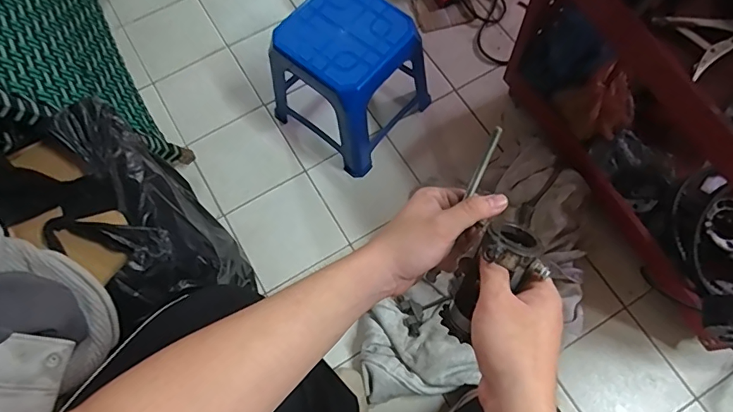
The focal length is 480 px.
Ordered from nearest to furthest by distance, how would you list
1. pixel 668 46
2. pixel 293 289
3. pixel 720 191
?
pixel 293 289, pixel 668 46, pixel 720 191

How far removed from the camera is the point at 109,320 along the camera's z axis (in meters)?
0.694

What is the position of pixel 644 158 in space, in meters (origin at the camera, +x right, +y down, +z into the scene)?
(0.556, -0.095, 0.946)

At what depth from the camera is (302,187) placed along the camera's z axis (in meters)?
1.076

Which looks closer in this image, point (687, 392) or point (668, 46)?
point (668, 46)

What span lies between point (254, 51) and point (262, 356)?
3.457 feet

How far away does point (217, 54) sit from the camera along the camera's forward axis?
4.023 ft

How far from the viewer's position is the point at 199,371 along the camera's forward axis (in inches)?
13.97

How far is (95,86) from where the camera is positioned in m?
0.963

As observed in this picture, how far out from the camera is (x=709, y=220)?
871 mm

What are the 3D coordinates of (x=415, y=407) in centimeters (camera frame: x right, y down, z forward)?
(9.3, 38.1, 89.2)

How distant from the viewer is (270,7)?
127.7cm

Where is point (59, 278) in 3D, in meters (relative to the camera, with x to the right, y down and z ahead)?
(-0.435, 0.105, 0.695)

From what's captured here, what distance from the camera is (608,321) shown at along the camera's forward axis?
93.8 cm

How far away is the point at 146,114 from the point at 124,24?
402 millimetres

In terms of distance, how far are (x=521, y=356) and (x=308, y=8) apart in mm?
807

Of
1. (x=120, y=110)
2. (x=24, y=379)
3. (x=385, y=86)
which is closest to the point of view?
(x=24, y=379)

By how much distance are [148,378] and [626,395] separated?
34.13 inches

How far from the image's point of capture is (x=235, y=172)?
1.099 m

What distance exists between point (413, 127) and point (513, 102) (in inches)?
9.70

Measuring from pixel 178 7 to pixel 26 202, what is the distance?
752mm

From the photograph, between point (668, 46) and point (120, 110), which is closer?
point (668, 46)
